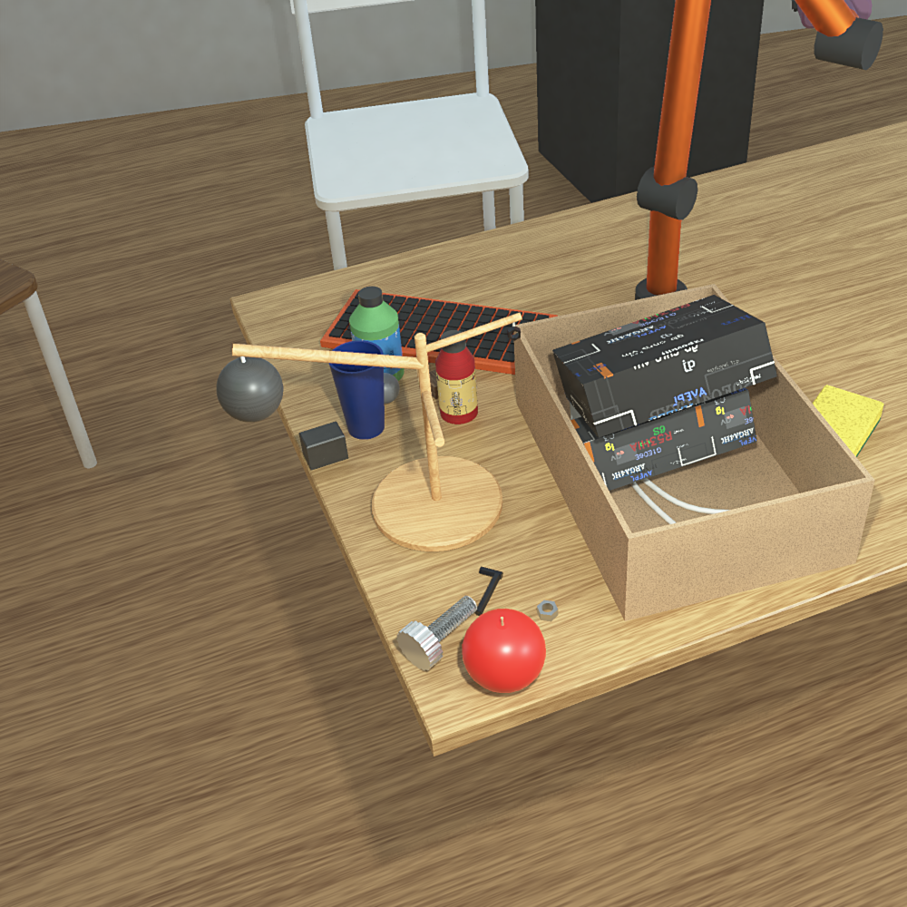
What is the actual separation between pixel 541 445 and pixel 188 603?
3.304 feet

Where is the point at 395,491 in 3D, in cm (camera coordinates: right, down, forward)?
(-6.7, 4.4, 134.9)

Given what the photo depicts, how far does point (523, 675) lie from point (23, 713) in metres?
1.216

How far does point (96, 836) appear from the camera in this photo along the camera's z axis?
1.795 metres

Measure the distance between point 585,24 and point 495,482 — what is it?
6.248ft

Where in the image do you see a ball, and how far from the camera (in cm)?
[249, 389], 116.4 cm

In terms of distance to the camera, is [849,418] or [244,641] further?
[244,641]

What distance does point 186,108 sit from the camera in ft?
12.497

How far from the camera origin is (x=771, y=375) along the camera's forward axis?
1208mm

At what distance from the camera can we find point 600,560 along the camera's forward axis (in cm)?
123.8

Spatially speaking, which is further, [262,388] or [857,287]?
[857,287]

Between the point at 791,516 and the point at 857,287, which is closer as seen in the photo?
the point at 791,516

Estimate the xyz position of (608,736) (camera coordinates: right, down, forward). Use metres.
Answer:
(0.249, 0.454, 1.872)

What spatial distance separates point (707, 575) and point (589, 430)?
0.706ft

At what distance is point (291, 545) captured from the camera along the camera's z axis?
224.7 centimetres

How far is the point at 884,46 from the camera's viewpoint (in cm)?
381.1

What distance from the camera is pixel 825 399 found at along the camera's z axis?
140.1 cm

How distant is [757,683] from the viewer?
75.99 inches

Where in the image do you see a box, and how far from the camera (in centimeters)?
[664, 364], 118.9 centimeters
